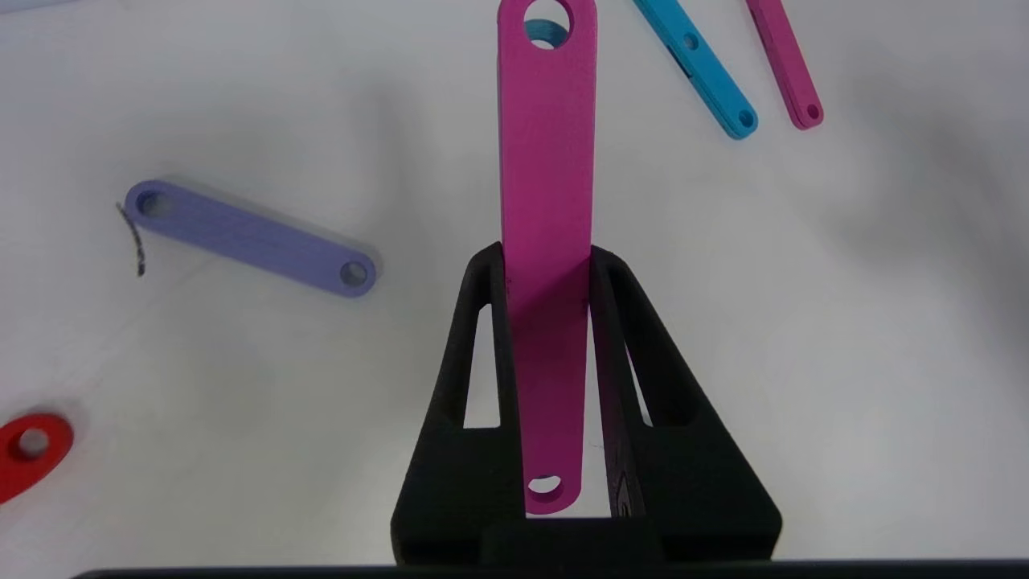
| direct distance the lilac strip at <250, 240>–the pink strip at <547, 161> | 13 centimeters |
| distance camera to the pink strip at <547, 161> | 11 centimeters |
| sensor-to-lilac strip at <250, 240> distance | 19 centimeters |
